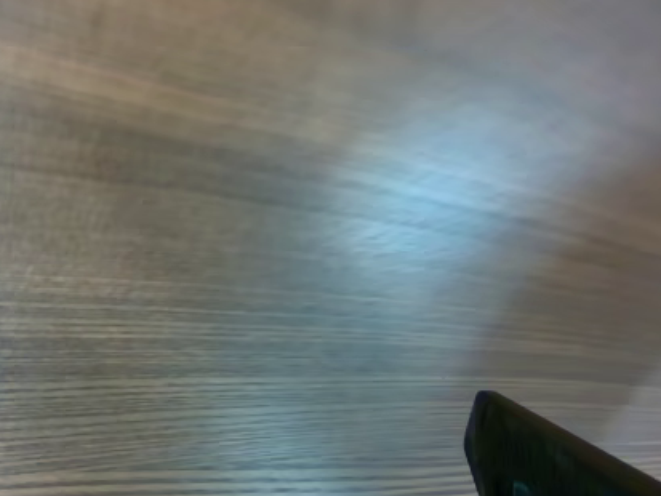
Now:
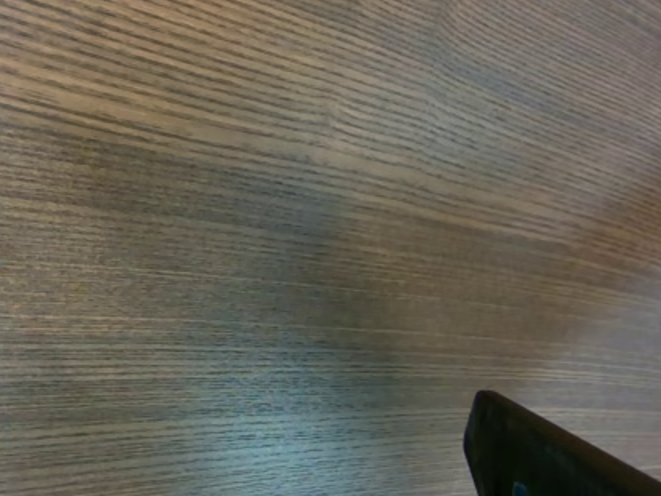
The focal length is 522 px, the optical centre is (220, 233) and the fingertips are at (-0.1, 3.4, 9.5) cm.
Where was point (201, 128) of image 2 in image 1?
[193, 109]
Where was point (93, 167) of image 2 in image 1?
[97, 144]
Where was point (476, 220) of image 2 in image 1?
[457, 194]
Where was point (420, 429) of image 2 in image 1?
[410, 395]
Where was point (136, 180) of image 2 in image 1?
[135, 156]
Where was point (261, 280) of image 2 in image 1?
[253, 248]
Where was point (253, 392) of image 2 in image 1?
[249, 354]
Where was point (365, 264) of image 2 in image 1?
[352, 235]
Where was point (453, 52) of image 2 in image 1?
[426, 39]
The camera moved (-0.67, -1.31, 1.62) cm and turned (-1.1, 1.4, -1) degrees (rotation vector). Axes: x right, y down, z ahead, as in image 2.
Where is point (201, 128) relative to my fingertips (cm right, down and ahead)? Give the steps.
In image 1: (193, 109)
Lens distortion: small
Without the rotation = (193, 109) rotated by (1.1, -1.4, 1) degrees = (182, 98)
Shift in y = 98 − 128 = -30 px
Pixels from centre = 98 − 233 = -135 px
Depth = (focal length × move down − pixels from centre × move ahead) / shift = (522 × (-1.31) − (-135) × 1.62) / (-30) = (-683.82 − (-218.7)) / (-30) = -465.12 / (-30) = 15.5 cm
Right of the camera = (x − centre x) × depth / focal length = (201 − 220) × 15.5 / 522 = -0.6 cm
Down from the camera = (y − centre y) × depth / focal length = (128 − 233) × 15.5 / 522 = -3.1 cm
From the fingertips = (right, down, depth) − fingertips = (-0.6, -3.1, 15.5) − (-0.1, 3.4, 9.5) = (-0.5, -6.5, 6.0) cm
If I closed now, would that point be between the fingertips? no
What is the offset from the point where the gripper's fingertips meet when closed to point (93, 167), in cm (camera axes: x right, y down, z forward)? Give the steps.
In image 1: (97, 144)
Lens distortion: small
Without the rotation = (97, 144) rotated by (1.1, -1.4, 1) degrees = (85, 131)
Shift in y = 131 − 167 = -36 px
Pixels from centre = 131 − 233 = -102 px
Depth = (focal length × move down − pixels from centre × move ahead) / shift = (522 × (-1.31) − (-102) × 1.62) / (-36) = (-683.82 − (-165.24)) / (-36) = -518.58 / (-36) = 14.4 cm
Right of the camera = (x − centre x) × depth / focal length = (93 − 220) × 14.4 / 522 = -3.5 cm
Down from the camera = (y − centre y) × depth / focal length = (167 − 233) × 14.4 / 522 = -1.8 cm
From the fingertips = (right, down, depth) − fingertips = (-3.5, -1.8, 14.4) − (-0.1, 3.4, 9.5) = (-3.4, -5.2, 4.9) cm
If I closed now, would that point be between the fingertips? no
